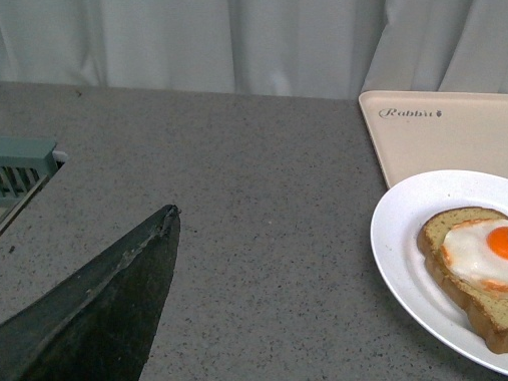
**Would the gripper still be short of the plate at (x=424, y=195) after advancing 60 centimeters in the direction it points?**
No

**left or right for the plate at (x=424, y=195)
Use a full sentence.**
The lateral correction needed for the plate at (x=424, y=195) is to the right.

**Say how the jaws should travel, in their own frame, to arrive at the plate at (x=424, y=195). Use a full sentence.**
Measured from the fingertips in the gripper frame, the plate at (x=424, y=195) lies 11.6 centimeters to the right, 18.9 centimeters down and 26.2 centimeters forward.

